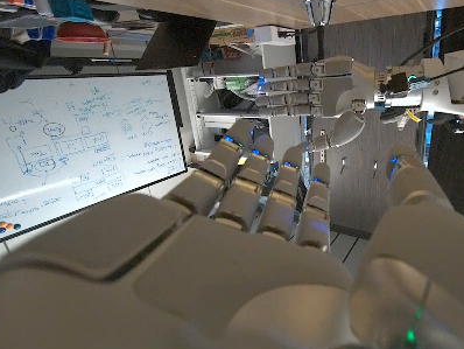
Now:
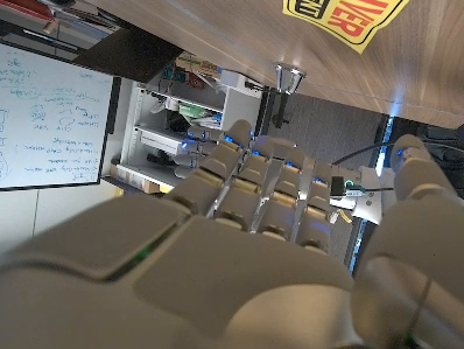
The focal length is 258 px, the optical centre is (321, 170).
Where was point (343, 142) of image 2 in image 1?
[388, 65]
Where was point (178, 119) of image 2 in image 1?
[228, 95]
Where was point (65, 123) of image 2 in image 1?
[147, 128]
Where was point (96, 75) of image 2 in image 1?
[153, 79]
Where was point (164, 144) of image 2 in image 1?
[224, 122]
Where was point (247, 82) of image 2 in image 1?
[279, 31]
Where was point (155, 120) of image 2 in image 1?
[210, 103]
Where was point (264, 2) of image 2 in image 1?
out of view
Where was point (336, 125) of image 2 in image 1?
[377, 48]
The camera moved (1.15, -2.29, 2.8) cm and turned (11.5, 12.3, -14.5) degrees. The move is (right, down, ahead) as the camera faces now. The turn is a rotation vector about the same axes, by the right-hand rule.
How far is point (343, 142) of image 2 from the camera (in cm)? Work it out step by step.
In image 1: (388, 65)
Lens distortion: small, but non-square pixels can throw off triangulation
Depth by eye ≈ 216.3 cm
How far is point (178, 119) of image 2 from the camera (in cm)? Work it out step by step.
In image 1: (228, 95)
Lens distortion: small, but non-square pixels can throw off triangulation
Depth by eye ≈ 223.0 cm
